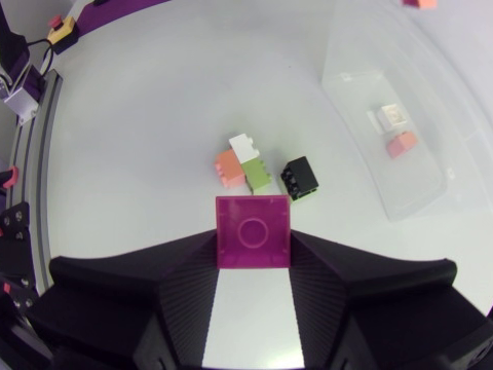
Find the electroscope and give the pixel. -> This photo doesn't show any electroscope.
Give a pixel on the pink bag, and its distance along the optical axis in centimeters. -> I don't see any pink bag in this image.
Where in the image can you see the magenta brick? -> x=253, y=233
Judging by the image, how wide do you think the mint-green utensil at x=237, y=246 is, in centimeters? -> This image doesn't seem to have a mint-green utensil in it.
